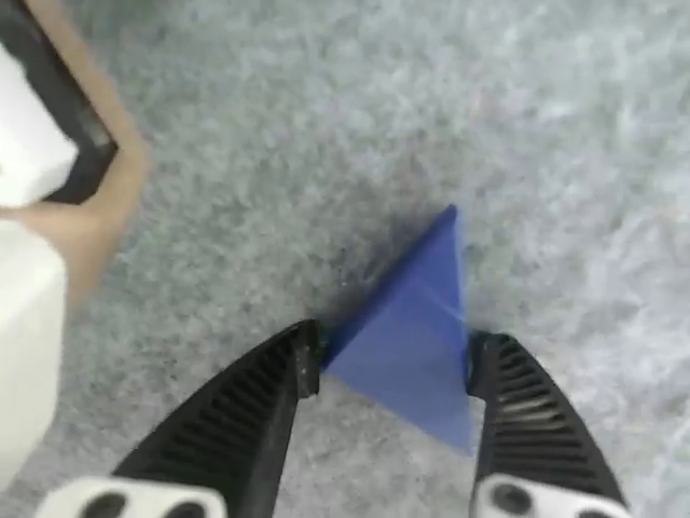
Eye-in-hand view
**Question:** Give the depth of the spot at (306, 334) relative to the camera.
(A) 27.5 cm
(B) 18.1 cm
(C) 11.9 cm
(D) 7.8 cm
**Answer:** (C) 11.9 cm

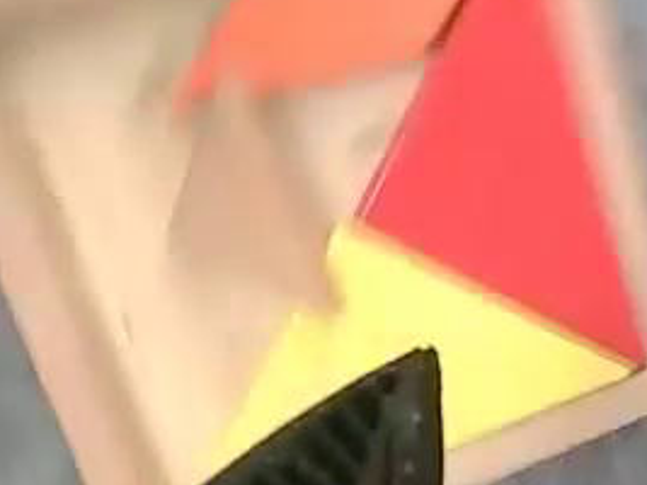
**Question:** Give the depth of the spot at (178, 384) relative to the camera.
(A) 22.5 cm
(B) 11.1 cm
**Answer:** (A) 22.5 cm

